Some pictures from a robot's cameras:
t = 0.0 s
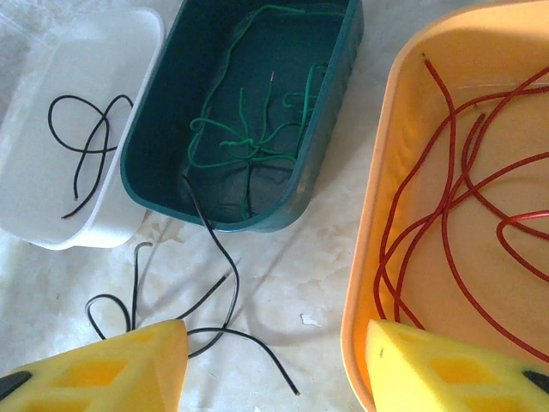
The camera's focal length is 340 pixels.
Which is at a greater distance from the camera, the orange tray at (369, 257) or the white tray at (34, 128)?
white tray
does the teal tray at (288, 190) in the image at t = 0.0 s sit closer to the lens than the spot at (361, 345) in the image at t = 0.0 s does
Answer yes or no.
no
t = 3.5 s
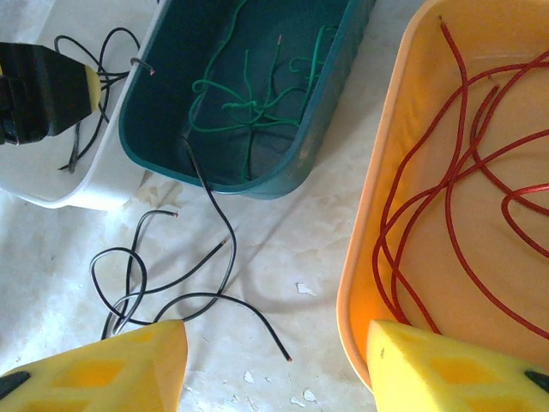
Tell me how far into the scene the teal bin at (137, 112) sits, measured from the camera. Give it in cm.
27.8
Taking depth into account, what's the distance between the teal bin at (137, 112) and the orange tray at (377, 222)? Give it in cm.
21.0
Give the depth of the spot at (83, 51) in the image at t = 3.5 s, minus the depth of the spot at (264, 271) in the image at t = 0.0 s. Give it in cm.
10.6
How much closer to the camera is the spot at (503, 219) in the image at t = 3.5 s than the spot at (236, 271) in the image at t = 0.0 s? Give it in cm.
7.6
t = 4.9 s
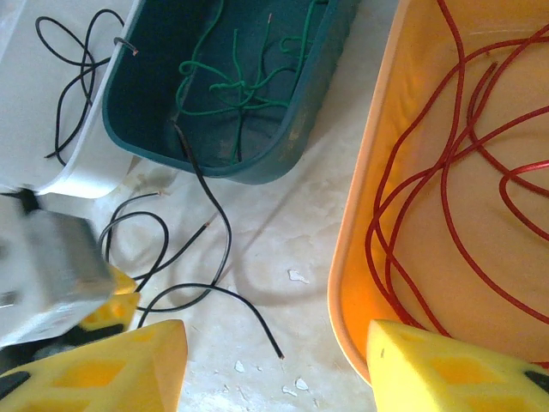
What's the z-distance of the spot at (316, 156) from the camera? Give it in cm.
25.6
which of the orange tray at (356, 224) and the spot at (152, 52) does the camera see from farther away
spot at (152, 52)
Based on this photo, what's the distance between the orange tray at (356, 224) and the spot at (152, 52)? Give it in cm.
22.7
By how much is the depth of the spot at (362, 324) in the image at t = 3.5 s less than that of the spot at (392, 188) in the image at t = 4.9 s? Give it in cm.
3.2
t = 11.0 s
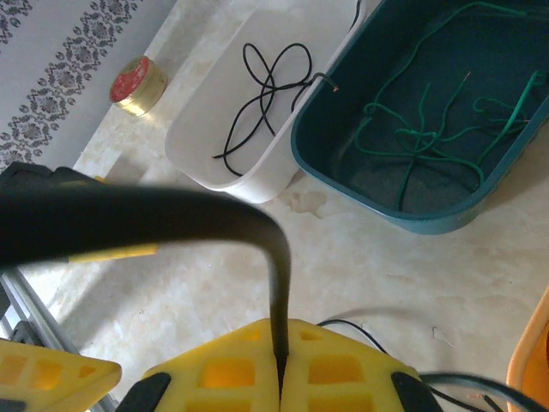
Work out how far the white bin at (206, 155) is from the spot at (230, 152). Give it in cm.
3.2
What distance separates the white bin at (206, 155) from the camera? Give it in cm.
42.1
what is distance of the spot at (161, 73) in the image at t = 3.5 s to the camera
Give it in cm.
28.9
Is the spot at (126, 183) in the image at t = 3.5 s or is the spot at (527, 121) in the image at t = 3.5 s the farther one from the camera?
spot at (126, 183) in the image at t = 3.5 s
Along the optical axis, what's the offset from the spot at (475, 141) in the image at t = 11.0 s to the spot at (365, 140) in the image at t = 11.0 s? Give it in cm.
5.3
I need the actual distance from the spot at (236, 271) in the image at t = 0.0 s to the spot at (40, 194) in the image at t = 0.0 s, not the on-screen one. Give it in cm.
25.1
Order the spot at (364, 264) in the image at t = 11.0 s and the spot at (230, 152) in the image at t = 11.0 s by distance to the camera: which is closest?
spot at (364, 264) in the image at t = 11.0 s
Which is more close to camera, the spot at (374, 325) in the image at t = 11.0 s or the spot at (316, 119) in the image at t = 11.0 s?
spot at (374, 325) in the image at t = 11.0 s
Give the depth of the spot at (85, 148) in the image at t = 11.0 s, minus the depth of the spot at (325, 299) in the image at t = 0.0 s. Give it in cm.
38.6
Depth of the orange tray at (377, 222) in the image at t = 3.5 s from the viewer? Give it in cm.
20.2
